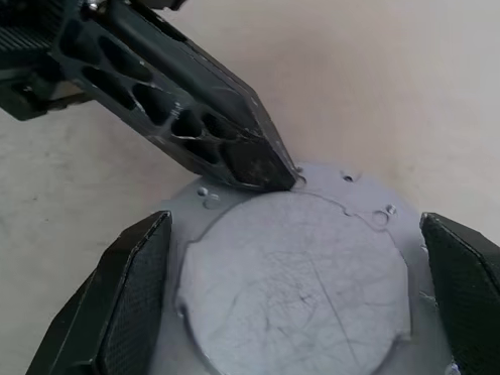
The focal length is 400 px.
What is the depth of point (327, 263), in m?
0.093
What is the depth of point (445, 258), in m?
0.089
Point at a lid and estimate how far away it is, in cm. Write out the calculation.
Position in the image: (296, 295)
Edge pixels: (215, 368), (373, 230)
Size in the image = √((373 - 215)² + (368 - 230)²) = 210 px
Real size ≈ 4.9 cm
Distance = focal length × real size / size in the image = 400 × 4.9 / 210 = 9.3 cm
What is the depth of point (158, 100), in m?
0.103
